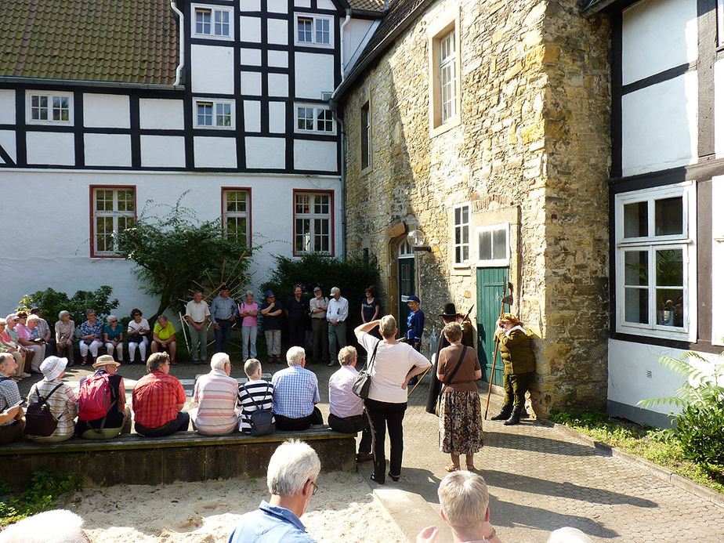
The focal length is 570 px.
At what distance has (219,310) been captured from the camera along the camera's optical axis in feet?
38.9

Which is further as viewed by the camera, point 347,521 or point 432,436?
point 432,436

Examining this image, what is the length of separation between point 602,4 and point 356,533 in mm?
6395

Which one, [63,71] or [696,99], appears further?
[63,71]

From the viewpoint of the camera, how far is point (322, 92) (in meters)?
16.0

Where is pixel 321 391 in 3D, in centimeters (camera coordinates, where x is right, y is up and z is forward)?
(-64, -191, 906)

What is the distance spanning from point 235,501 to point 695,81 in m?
6.13

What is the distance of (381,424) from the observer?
523 cm

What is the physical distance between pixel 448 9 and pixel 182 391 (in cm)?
748

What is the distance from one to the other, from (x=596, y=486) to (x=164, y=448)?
3.90 meters

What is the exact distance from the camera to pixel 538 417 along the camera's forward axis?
7.04 m

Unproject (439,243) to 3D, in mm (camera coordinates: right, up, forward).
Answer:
(1382, 500, 10109)

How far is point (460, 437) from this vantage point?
5.28m

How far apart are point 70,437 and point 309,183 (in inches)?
456

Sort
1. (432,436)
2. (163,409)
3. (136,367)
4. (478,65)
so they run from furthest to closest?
(136,367), (478,65), (432,436), (163,409)

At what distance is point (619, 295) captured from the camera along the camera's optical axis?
277 inches

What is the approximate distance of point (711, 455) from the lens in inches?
187

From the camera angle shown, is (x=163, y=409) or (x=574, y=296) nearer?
(x=163, y=409)

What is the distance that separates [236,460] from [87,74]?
12659 millimetres

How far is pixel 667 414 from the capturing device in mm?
6250

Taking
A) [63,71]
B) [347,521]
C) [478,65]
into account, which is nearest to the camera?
[347,521]

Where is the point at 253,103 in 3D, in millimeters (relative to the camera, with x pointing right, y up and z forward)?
(-2948, 4576, 15484)

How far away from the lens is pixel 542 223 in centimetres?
699
